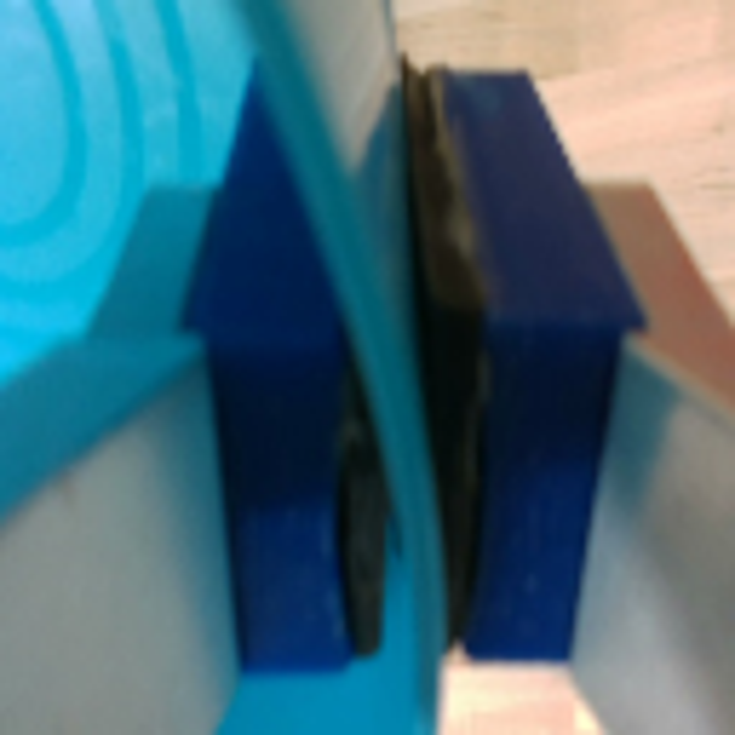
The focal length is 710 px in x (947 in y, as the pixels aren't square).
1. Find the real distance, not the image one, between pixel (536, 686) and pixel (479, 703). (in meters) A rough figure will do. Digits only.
0.05
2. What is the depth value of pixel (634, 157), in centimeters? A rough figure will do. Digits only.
41
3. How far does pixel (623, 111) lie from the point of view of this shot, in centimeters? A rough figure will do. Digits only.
40
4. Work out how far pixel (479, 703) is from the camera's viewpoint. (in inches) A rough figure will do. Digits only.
24
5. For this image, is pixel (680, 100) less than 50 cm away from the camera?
yes
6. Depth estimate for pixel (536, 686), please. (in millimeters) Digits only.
591
